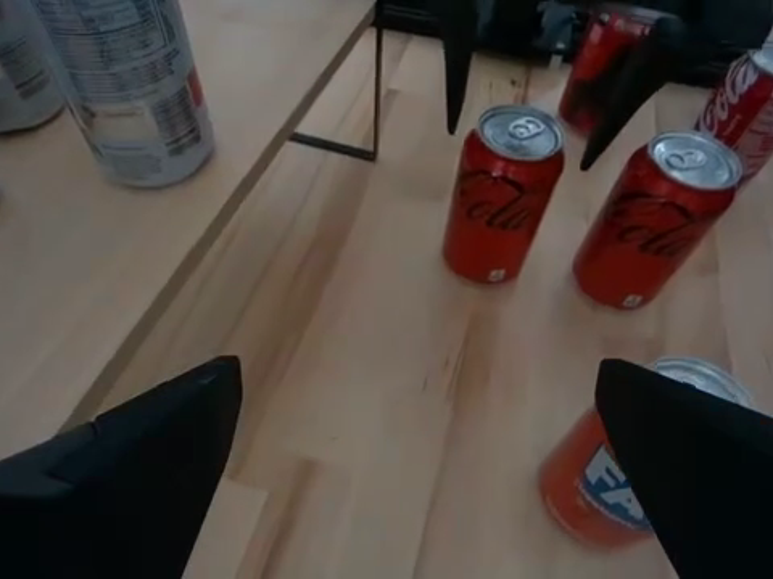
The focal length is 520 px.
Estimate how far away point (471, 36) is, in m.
0.281
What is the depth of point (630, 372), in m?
0.098
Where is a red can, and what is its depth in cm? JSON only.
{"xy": [511, 158], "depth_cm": 31.0}
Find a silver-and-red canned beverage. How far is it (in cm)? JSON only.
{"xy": [765, 98], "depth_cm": 37.9}
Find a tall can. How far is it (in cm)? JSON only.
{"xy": [593, 507], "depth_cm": 26.1}
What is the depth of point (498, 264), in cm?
38.0
